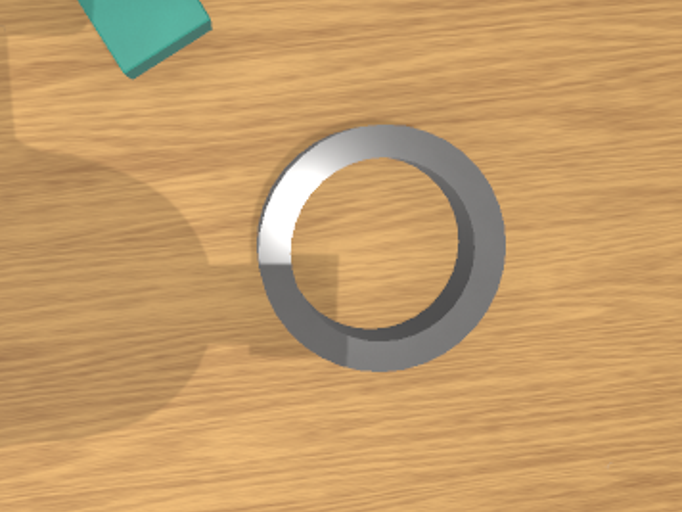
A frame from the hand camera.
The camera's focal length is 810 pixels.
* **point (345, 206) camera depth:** 355 millimeters
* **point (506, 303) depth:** 370 millimeters
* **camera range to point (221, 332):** 354 millimeters
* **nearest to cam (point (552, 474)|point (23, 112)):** point (23, 112)
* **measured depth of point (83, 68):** 331 millimeters
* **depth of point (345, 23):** 344 millimeters
